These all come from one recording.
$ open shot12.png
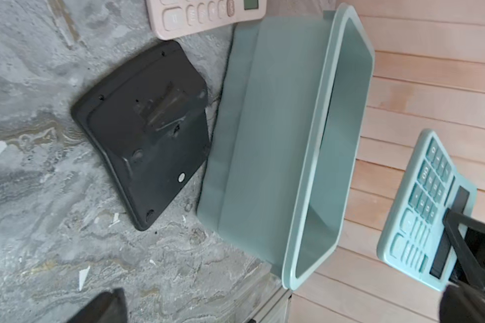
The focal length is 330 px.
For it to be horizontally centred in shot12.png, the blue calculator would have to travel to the left.
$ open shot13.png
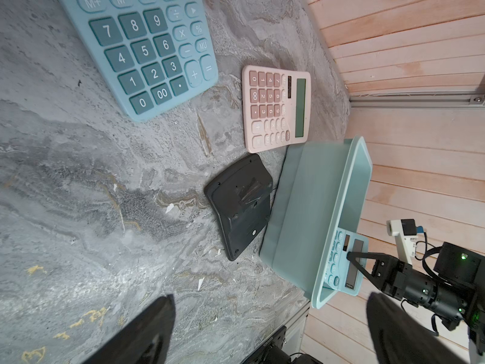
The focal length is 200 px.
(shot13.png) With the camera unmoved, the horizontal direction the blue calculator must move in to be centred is right.
